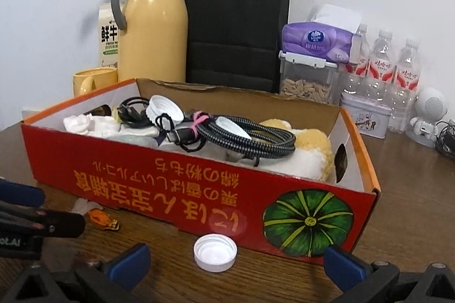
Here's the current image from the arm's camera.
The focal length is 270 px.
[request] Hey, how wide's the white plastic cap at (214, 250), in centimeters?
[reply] 2.9
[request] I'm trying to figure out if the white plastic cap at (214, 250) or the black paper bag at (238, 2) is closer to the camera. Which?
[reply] white plastic cap
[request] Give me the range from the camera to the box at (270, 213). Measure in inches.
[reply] 6.8
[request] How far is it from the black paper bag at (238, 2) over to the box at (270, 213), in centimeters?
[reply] 47.9
